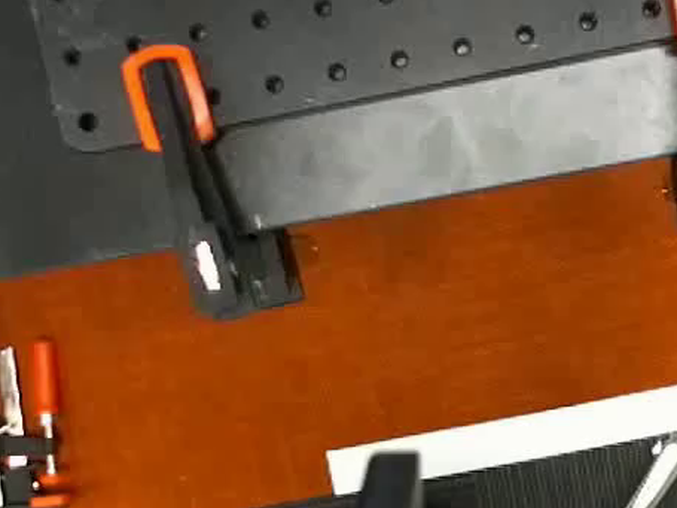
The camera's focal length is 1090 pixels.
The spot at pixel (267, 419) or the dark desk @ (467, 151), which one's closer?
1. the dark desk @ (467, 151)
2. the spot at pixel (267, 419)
1
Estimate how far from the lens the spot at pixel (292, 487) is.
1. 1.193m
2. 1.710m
1
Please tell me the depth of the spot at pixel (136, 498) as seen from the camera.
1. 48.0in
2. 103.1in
1
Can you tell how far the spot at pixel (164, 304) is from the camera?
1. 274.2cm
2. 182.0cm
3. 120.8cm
3
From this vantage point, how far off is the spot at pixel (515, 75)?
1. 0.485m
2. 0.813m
1
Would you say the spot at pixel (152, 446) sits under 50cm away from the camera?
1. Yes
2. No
2
